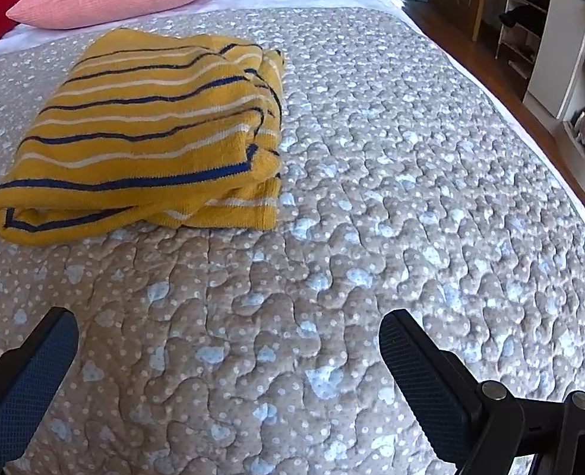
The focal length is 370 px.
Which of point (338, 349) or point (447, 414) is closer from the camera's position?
point (447, 414)

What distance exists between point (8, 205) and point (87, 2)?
0.524 metres

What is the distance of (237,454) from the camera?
6.16 inches

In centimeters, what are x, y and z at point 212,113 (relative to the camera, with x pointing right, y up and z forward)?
(-4.8, 7.6, 21.1)

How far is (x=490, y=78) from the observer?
1.660 m

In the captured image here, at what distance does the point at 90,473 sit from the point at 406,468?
165 mm

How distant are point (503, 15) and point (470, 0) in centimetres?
46.7

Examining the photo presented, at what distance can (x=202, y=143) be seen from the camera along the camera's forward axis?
0.630ft

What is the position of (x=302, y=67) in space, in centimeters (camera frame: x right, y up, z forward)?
(1.7, 19.3, 38.7)

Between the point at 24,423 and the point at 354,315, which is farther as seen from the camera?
the point at 354,315

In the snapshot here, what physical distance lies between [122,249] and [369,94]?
0.274m

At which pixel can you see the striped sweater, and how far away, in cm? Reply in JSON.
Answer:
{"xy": [139, 133], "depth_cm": 20.7}

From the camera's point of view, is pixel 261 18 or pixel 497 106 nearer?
pixel 497 106

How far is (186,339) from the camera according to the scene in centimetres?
18.1

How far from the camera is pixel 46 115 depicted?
0.717ft

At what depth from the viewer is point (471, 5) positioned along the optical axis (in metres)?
1.958

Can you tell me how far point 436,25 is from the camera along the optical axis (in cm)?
218.3

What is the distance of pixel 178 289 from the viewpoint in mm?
196
